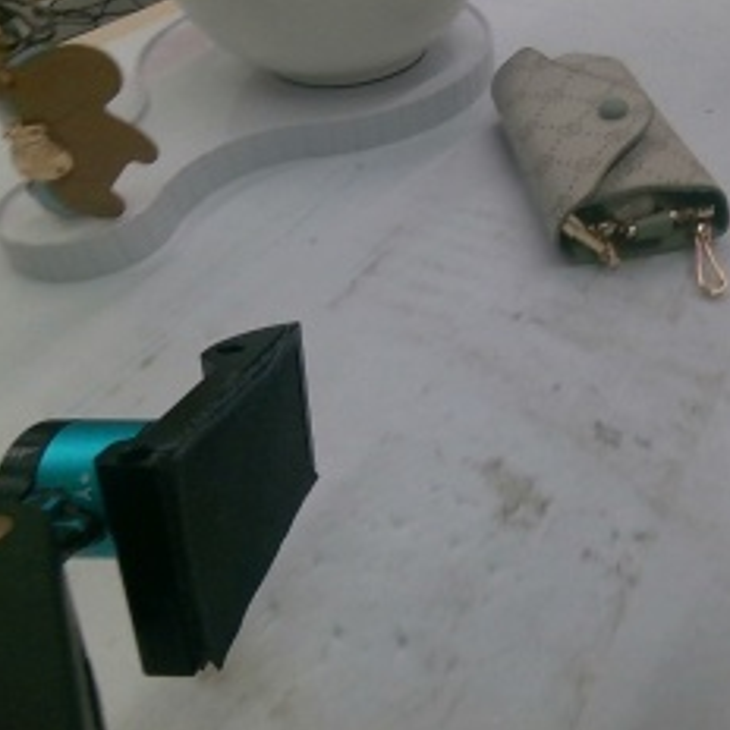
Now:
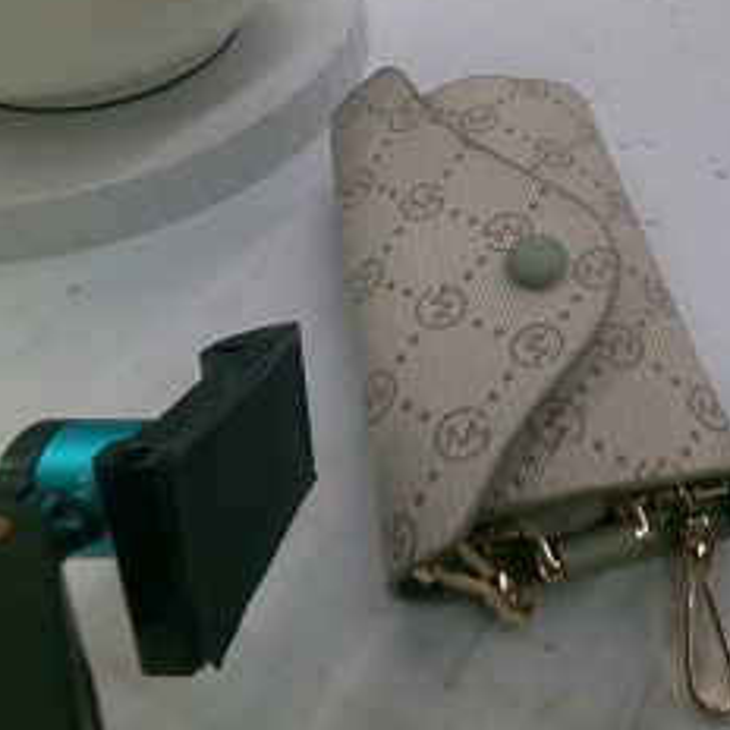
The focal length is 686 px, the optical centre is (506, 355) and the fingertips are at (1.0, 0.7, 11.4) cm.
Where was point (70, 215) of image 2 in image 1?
[351, 130]
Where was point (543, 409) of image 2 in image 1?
[622, 160]
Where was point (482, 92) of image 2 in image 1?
[576, 58]
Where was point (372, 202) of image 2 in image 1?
[526, 101]
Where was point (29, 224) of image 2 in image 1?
[333, 134]
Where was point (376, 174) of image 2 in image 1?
[526, 90]
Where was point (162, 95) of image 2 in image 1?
[388, 80]
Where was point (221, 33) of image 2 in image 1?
[420, 49]
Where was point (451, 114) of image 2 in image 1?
[563, 64]
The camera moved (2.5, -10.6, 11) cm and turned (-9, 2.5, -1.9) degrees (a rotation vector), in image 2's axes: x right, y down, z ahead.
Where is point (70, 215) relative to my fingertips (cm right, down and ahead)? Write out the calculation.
In image 1: (351, 130)
Lens distortion: small
Without the rotation = (351, 130) rotated by (9, -2.5, 1.9) degrees = (317, -6)
Shift in x = 317 - 70 = 247 px
Pixels from centre = 317 - 506 = -189 px
Depth = (focal length * move right - pixels from centre * move ahead) / shift = (686 * 2.5 - (-189) * 11) / 247 = (1715 - (-2079)) / 247 = 3794 / 247 = 15.4 cm
Right of the camera = (x - centre x) * depth / focal length = (70 - 506) * 15.4 / 686 = -9.8 cm
Down from the camera = (y - centre y) * depth / focal length = (215 - 355) * 15.4 / 686 = -3.1 cm
Offset = (right, down, depth) - fingertips = (-9.8, -3.1, 15.4) - (1.0, 0.7, 11.4) = (-10.8, -3.8, 4.0) cm
If I closed now, would that point be between the fingertips? no
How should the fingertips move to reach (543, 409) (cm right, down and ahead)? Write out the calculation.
In image 1: (622, 160)
Lens distortion: small
Without the rotation = (622, 160) rotated by (9, -2.5, 1.9) degrees = (606, 43)
Shift in y = 43 - 409 = -366 px
Pixels from centre = 43 - 355 = -312 px
Depth = (focal length * move down - pixels from centre * move ahead) / shift = (686 * (-10.6) - (-312) * 11) / (-366) = (-7271.6 - (-3432)) / (-366) = -3839.6 / (-366) = 10.5 cm
Right of the camera = (x - centre x) * depth / focal length = (543 - 506) * 10.5 / 686 = 0.6 cm
Down from the camera = (y - centre y) * depth / focal length = (409 - 355) * 10.5 / 686 = 0.8 cm
Offset = (right, down, depth) - fingertips = (0.6, 0.8, 10.5) - (1.0, 0.7, 11.4) = (-0.4, 0.1, -0.9) cm
If I closed now, would that point be between the fingertips? yes
